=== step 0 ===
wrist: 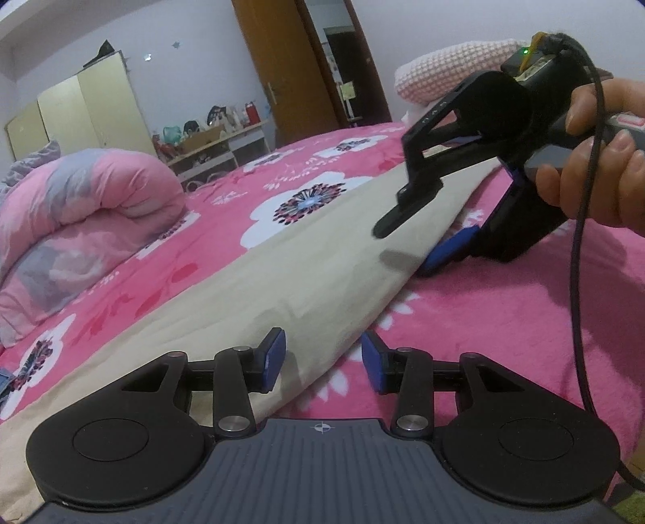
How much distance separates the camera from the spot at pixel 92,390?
203 mm from the camera.
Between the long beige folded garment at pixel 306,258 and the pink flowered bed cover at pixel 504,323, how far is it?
~196 mm
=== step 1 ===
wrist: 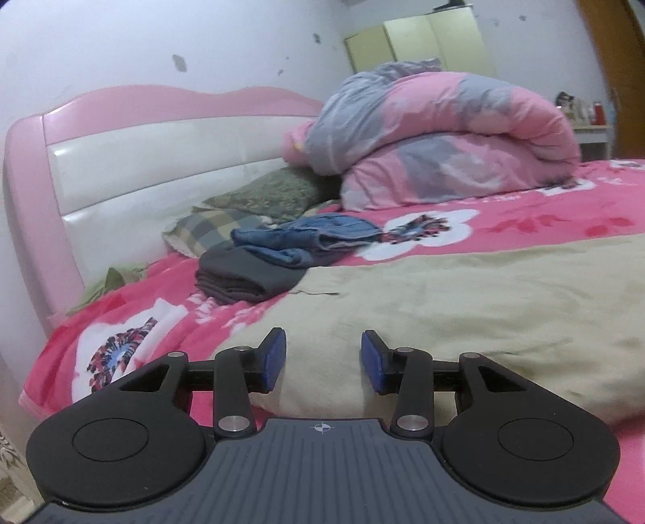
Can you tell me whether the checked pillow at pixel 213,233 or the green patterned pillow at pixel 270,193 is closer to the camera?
Going with the checked pillow.
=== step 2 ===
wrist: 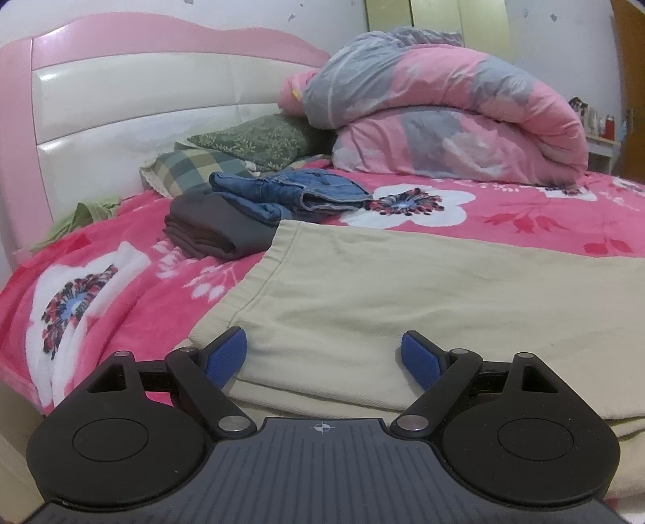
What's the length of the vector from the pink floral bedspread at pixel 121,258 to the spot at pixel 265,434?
About 337 mm, straight-line.
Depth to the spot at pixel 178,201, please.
About 376 mm from the camera.
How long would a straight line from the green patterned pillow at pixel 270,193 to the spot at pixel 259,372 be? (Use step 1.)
About 756 mm.
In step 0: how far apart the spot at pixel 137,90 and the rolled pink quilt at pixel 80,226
Somewhere around 2081 mm.
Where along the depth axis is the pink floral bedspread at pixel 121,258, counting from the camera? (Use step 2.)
I'd estimate 302 mm.
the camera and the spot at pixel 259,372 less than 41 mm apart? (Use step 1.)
no
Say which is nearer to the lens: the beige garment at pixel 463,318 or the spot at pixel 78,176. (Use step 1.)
That's the beige garment at pixel 463,318.
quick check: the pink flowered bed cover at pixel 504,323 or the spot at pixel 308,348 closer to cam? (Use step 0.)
It's the pink flowered bed cover at pixel 504,323.
